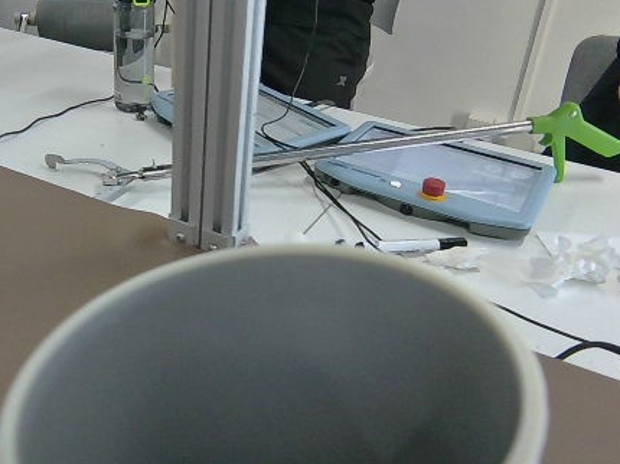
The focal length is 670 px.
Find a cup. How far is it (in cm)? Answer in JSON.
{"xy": [302, 395], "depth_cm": 15.0}
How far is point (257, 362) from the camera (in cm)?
14.7
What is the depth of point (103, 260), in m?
0.569
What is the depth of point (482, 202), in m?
0.865
